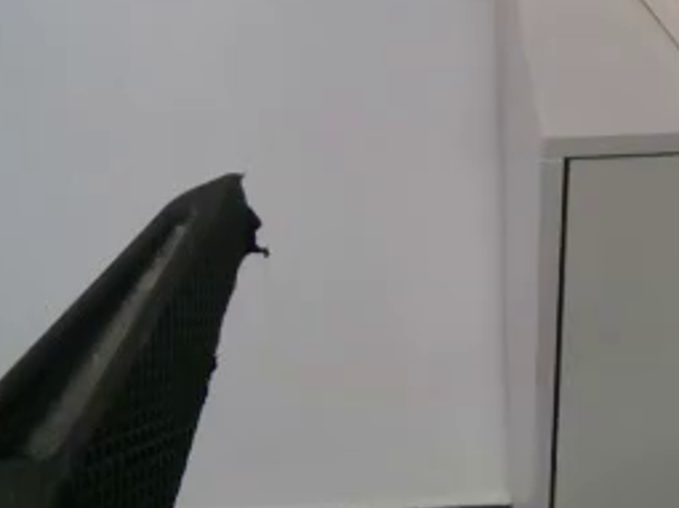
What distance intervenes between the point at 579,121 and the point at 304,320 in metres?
0.530

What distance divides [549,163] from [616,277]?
7.8 centimetres

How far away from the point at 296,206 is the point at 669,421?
399mm

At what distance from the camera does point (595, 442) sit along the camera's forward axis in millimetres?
486

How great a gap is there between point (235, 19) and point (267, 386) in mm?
400

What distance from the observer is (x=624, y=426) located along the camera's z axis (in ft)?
1.560

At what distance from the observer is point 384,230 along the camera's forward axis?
78.1 cm

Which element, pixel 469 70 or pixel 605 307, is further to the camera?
pixel 469 70

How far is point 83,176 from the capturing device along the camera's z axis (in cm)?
77.0

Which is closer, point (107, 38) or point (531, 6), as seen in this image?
point (531, 6)

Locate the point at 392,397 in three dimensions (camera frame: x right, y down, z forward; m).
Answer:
(0.058, 0.151, 0.921)

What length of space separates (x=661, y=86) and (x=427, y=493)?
756mm

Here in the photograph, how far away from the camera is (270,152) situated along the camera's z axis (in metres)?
0.741

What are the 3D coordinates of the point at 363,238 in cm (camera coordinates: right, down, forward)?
(2.4, -1.5, 78.7)

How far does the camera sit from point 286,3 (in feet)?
2.168

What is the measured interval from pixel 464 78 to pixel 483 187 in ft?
0.344

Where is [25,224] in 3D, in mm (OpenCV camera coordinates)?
(-263, -26, 807)

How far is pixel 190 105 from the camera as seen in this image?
720mm

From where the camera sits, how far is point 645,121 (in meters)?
0.352

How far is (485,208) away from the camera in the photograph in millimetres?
754
